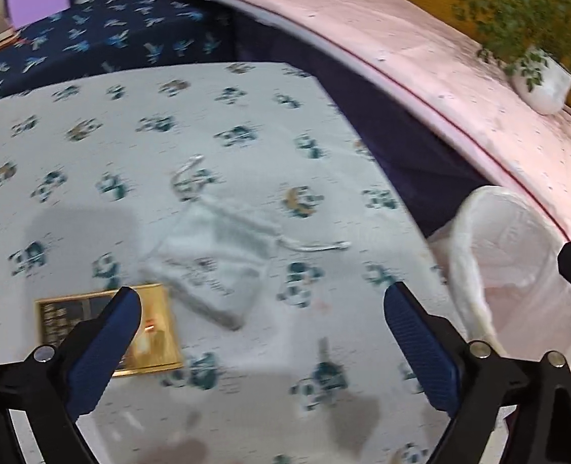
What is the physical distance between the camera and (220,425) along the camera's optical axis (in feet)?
0.520

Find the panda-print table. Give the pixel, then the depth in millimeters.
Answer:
(5, 182), 202 millimeters

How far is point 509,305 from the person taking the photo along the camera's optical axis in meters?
0.376

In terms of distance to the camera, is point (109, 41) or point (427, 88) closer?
point (427, 88)

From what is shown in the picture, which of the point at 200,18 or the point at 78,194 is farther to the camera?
the point at 200,18

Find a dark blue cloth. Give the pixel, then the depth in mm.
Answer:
[97, 39], 417 mm

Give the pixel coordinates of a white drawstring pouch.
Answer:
(219, 263)

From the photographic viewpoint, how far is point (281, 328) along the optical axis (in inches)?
7.86

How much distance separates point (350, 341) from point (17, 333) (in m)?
0.232

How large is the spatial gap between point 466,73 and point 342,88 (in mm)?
267

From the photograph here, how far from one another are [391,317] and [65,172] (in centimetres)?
27.5

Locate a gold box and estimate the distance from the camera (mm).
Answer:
(153, 333), 167 mm

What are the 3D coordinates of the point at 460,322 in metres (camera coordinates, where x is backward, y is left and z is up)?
(-0.225, -0.147, -0.079)

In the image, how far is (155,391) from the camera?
0.526ft

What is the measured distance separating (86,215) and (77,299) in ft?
0.255

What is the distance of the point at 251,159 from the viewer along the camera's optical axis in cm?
27.4

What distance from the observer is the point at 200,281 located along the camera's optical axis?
0.191m

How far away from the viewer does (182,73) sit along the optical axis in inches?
13.07

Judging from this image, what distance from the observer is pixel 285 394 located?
177 millimetres

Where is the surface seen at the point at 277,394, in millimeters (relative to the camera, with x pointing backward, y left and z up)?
(-176, 3, -102)
